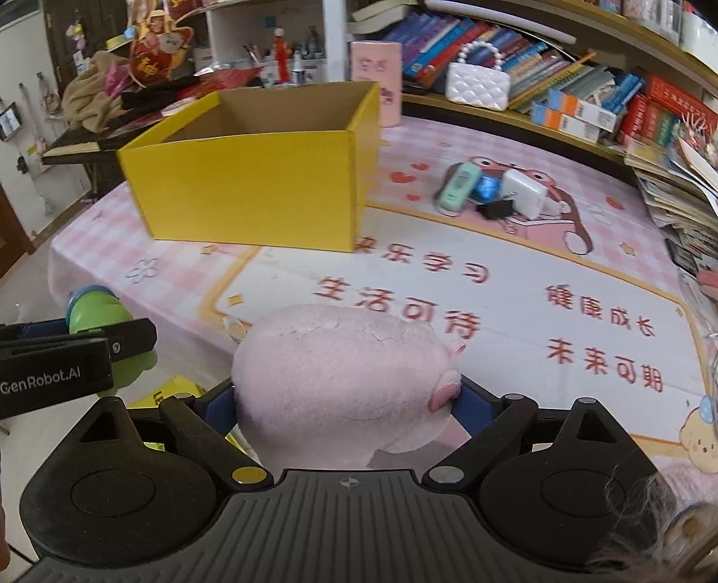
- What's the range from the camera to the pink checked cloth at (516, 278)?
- Approximately 28.2 centimetres.
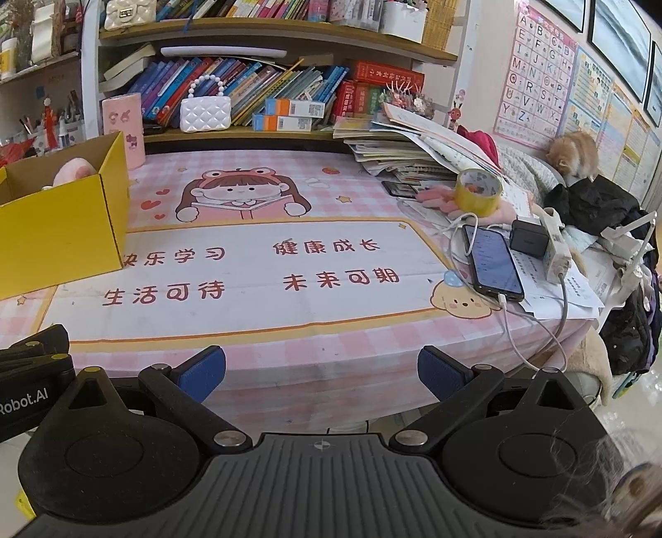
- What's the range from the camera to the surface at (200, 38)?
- Approximately 56.0 centimetres.
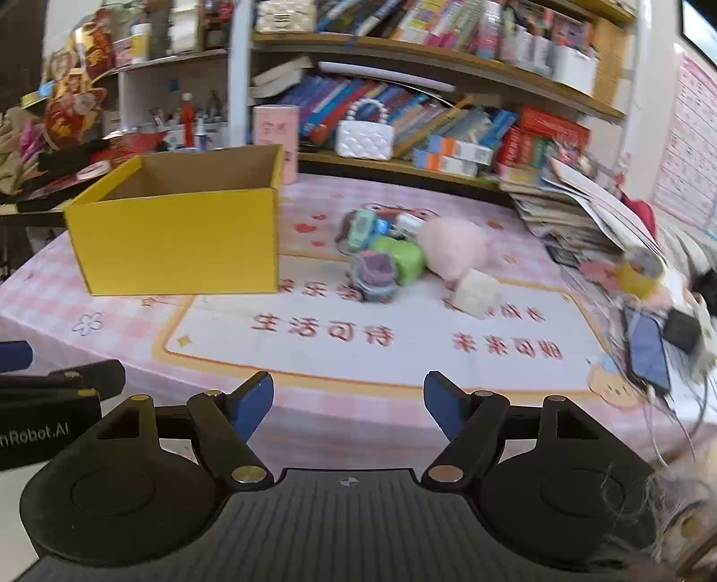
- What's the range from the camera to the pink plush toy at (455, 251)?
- Approximately 36.8 centimetres.
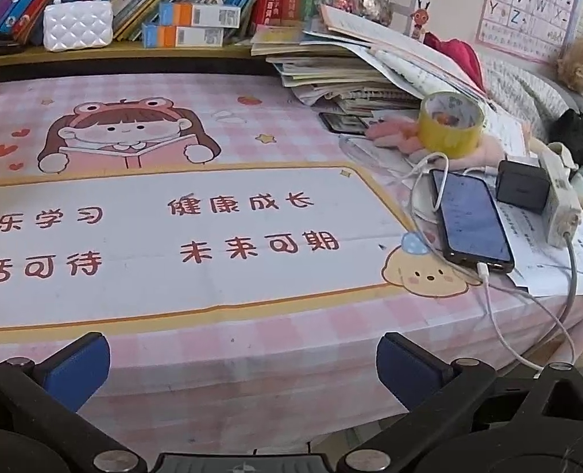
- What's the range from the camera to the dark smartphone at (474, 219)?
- Approximately 42.0 centimetres.
